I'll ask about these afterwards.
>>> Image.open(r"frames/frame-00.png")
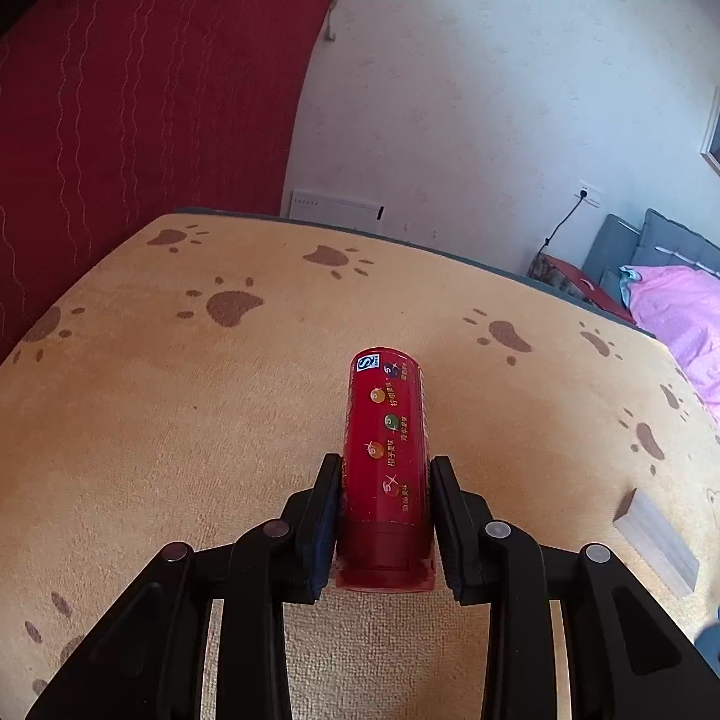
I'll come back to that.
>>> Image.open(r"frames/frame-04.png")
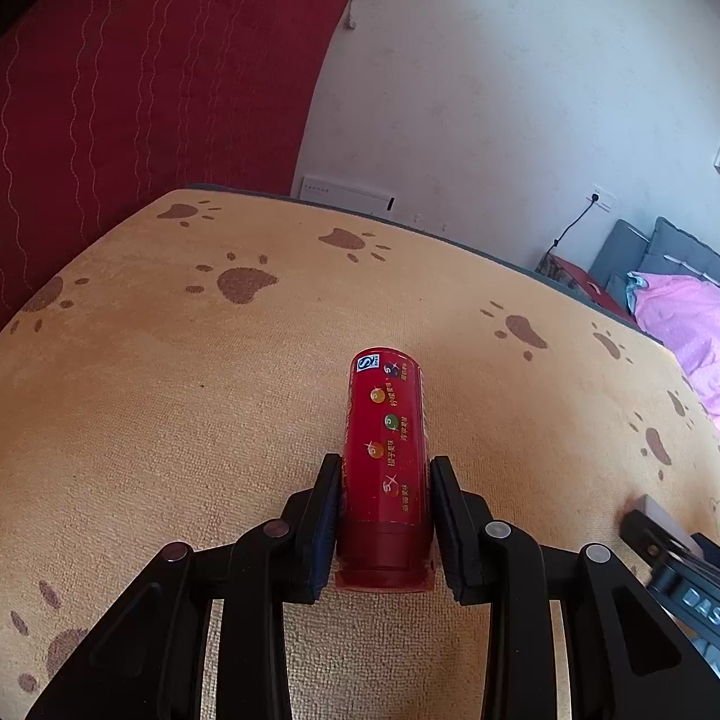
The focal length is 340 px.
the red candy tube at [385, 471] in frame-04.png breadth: 0.028 m
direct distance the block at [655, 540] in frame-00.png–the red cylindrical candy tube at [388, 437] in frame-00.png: 0.190 m
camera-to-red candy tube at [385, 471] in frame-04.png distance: 0.101 m
